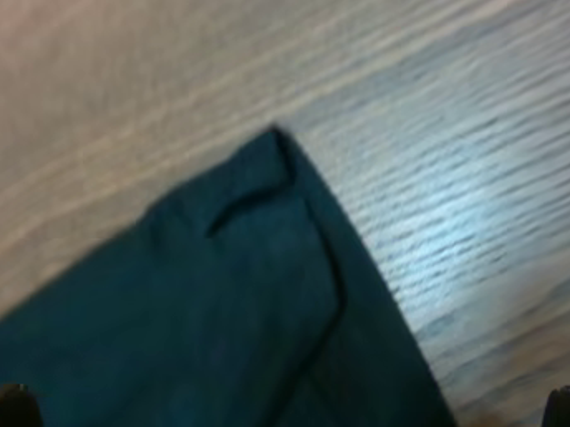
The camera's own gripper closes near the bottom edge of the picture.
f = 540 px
How far should you strafe to line up with the black fabric at (212, 353)?
(A) 3.0 cm to the right
(B) 3.0 cm to the left
-> (B)
How much does the wrist need to advance for the fingertips to be even with the black fabric at (212, 353)?
(A) 9.1 cm
(B) 61.7 cm
(C) 32.6 cm
(D) 17.3 cm
-> (A)
